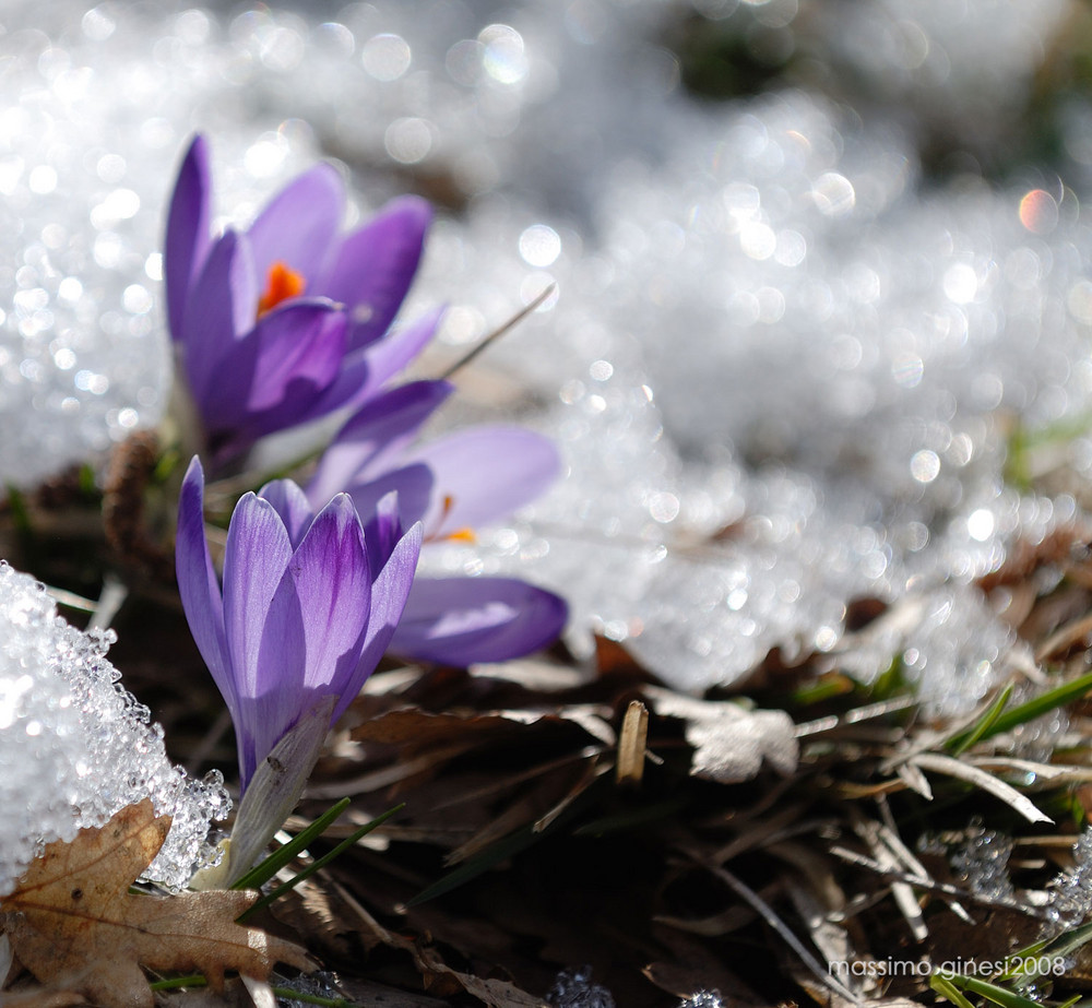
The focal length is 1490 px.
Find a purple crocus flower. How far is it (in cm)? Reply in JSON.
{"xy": [291, 605], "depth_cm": 18.9}
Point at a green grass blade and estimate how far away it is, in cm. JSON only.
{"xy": [320, 862], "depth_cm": 19.4}
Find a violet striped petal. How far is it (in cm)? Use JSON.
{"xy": [313, 624], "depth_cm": 19.0}
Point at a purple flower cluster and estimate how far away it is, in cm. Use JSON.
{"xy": [360, 491], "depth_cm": 22.9}
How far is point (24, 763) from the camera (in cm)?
18.6
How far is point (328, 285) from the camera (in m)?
0.244
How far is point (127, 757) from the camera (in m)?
0.197
